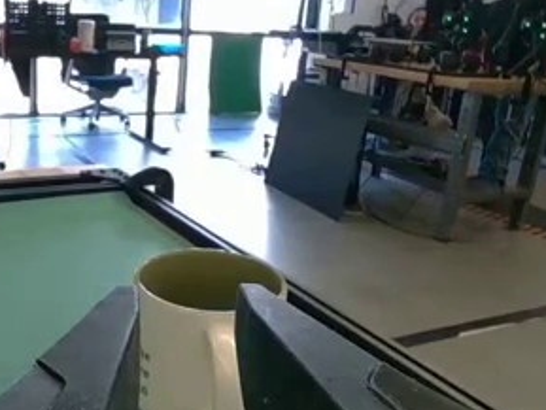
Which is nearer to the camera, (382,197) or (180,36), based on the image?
(382,197)

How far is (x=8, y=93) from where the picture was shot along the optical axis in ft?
11.84

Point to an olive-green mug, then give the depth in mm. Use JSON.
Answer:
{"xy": [201, 341], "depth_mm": 347}

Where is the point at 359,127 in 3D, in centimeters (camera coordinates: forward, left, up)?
(325.2, -41.4, 38.8)

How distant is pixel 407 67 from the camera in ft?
10.81

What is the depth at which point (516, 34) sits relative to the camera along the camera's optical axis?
3.19 meters

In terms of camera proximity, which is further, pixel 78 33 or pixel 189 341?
pixel 78 33

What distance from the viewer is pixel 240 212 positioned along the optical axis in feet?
10.47

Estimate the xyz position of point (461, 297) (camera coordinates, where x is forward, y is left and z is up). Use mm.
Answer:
(2534, -700, -356)

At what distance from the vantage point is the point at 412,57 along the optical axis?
349.2 cm

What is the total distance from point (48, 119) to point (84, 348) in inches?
162.00

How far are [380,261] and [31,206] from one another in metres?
2.20

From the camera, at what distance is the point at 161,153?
3888 mm

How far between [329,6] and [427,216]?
2141mm

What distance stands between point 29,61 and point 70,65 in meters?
0.24

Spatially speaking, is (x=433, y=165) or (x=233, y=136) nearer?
(x=433, y=165)

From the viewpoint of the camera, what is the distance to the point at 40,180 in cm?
80.0

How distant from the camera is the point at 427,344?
2129 millimetres
